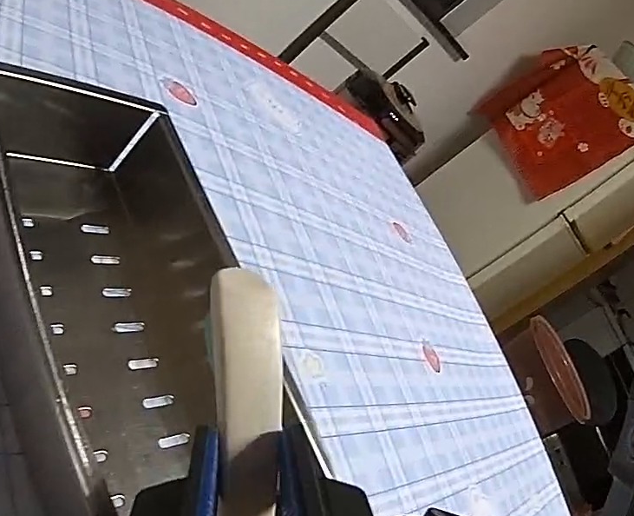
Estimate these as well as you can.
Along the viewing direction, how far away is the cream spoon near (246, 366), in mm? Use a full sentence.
The distance from the camera to the cream spoon near (246, 366) is 122 millimeters.

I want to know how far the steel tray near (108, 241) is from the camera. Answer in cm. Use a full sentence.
The steel tray near (108, 241) has a depth from the camera of 21.8 centimeters.

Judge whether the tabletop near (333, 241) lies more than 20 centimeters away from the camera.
yep

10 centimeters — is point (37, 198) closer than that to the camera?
nope

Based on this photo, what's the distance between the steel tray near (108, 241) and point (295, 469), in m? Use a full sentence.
Taking depth into account, the steel tray near (108, 241) and point (295, 469) are 0.152 meters apart.

